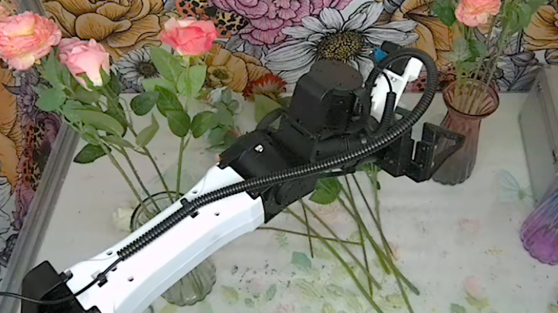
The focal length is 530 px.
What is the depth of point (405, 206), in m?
1.049
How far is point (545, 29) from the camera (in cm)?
114.8
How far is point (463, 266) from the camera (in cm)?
96.5
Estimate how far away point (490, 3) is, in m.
0.824
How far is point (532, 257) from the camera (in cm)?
96.5
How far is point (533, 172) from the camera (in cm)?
108.8
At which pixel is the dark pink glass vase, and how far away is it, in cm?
(467, 100), 98.3 cm
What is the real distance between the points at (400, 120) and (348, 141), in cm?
15.6
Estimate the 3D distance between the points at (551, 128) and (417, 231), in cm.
32.0
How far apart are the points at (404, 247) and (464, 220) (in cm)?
13.8
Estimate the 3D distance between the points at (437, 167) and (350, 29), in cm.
58.2
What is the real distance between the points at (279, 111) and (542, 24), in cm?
81.7
